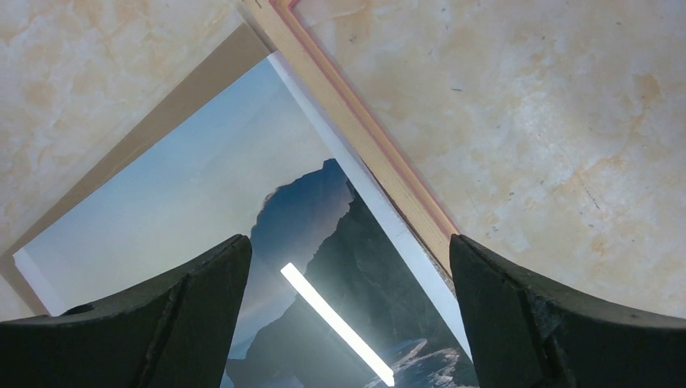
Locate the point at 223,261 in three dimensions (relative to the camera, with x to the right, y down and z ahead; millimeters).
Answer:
(-42, 23, 116)

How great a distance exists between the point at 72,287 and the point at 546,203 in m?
0.393

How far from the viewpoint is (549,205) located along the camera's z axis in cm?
25.0

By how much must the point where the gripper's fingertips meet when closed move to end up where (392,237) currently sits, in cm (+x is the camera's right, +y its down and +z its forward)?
(3.3, 1.3, 11.4)

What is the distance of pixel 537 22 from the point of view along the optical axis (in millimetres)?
238

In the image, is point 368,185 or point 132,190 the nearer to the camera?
point 368,185

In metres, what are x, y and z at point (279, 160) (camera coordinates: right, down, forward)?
(-0.053, -0.026, 0.266)

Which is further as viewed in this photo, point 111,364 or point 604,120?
point 604,120

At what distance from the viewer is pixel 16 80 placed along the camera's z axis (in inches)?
11.23

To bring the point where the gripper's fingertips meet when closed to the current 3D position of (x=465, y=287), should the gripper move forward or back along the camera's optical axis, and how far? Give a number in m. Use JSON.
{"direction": "back", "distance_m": 0.023}

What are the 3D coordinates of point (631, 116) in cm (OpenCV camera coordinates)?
(19.4, -5.3, 23.8)

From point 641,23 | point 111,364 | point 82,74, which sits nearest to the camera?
point 111,364

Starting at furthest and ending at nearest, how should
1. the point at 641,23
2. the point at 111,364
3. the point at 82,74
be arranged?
1. the point at 82,74
2. the point at 641,23
3. the point at 111,364

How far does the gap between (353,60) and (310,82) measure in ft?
0.116

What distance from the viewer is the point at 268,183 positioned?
26.9 cm

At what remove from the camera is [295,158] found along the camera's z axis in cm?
26.5

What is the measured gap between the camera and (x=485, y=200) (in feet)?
0.836

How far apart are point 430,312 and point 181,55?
27.5 centimetres

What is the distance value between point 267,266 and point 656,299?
0.945ft

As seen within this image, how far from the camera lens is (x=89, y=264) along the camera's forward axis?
296 millimetres

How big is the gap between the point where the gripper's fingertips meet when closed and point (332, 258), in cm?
12.5

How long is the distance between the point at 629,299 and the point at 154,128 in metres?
0.382

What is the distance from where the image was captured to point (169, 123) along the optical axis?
274 mm

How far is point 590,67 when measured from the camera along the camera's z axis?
9.34 inches

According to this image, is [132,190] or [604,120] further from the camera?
[132,190]

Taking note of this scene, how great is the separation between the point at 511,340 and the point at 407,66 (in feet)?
0.674

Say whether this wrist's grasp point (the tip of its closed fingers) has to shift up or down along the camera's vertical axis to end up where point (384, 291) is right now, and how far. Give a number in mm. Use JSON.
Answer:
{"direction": "down", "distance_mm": 55}
